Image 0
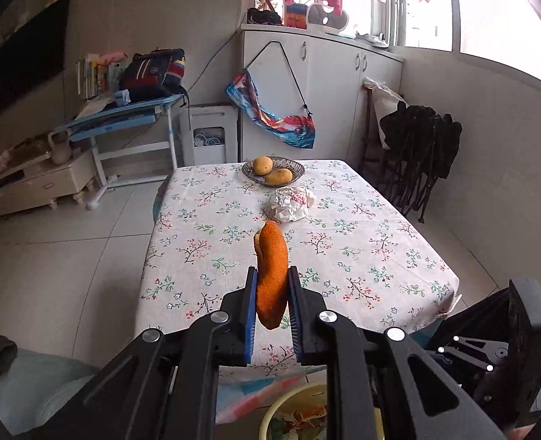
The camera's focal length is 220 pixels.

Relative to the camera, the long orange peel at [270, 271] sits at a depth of four inches.
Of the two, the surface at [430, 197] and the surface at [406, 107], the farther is the surface at [430, 197].
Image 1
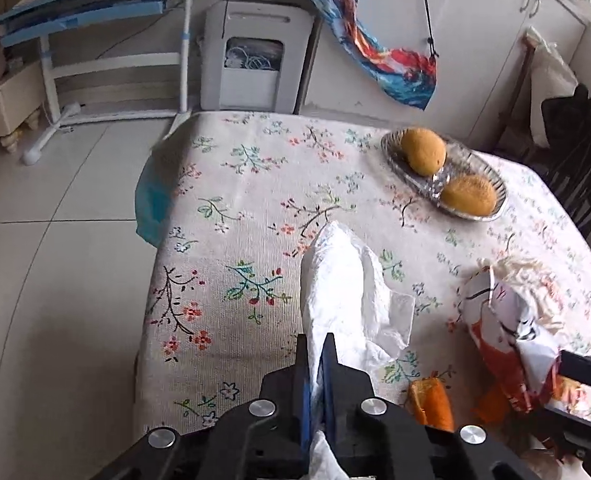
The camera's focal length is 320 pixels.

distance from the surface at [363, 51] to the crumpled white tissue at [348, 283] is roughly forty-one inches
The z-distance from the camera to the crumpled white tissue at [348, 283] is five inches.
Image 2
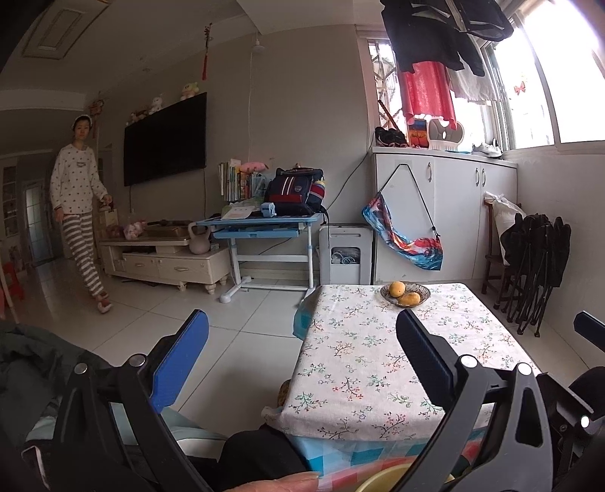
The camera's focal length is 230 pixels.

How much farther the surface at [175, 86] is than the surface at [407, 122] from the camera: fourteen inches.
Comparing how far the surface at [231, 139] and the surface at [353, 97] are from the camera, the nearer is the surface at [353, 97].
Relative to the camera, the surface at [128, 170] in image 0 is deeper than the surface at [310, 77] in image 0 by ten inches.
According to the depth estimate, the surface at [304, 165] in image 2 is sixty-six inches from the camera.
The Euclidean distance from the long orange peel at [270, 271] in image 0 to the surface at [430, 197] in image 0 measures sixty-three inches.
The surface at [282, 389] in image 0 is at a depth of thirteen inches.
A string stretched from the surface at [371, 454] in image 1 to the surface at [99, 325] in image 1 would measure twenty-six inches.
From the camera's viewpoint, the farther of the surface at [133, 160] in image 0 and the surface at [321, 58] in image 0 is the surface at [133, 160] in image 0.
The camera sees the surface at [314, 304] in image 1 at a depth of five inches.
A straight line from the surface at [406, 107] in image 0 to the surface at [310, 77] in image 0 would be twenty-four inches long.
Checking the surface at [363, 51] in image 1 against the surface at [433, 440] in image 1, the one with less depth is the surface at [433, 440] in image 1.
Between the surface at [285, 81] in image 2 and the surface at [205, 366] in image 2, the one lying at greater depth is the surface at [285, 81] in image 2.
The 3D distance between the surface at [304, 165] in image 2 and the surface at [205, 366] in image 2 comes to fifty-seven inches.
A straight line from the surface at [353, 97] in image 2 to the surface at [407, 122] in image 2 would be eighteen inches long.
